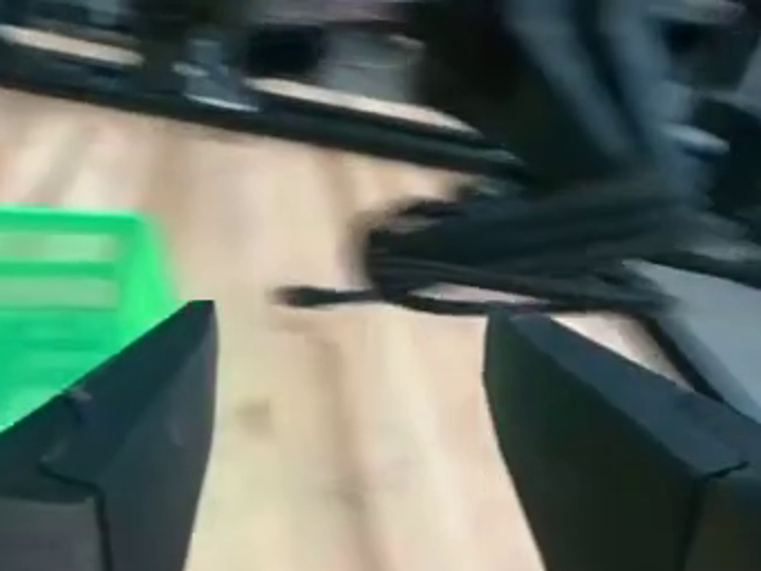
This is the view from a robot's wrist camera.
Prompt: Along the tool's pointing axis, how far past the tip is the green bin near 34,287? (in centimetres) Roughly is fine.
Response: 24 centimetres

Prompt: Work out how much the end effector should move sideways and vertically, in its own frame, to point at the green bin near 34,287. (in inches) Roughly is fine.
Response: 6 inches to the left; 4 inches down

